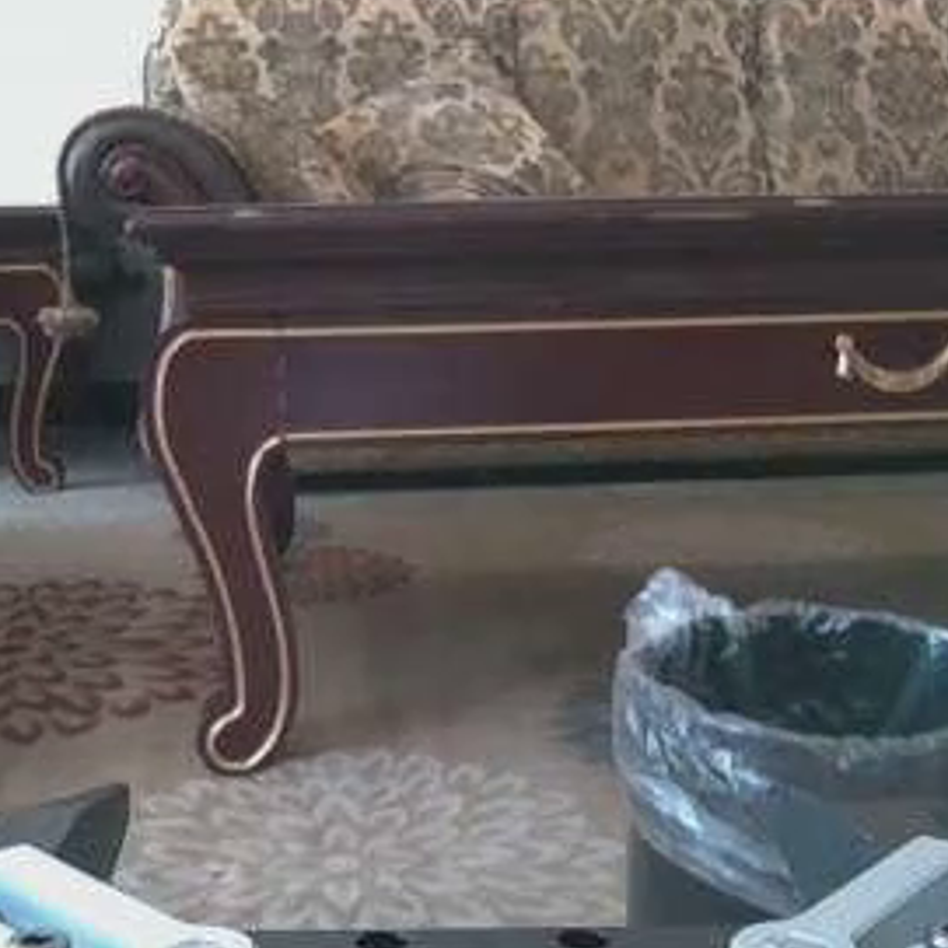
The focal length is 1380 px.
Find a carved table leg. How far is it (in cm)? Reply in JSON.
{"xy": [215, 386], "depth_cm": 119.5}
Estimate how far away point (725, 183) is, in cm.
290.5
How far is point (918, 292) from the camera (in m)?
1.22
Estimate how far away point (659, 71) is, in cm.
290.2
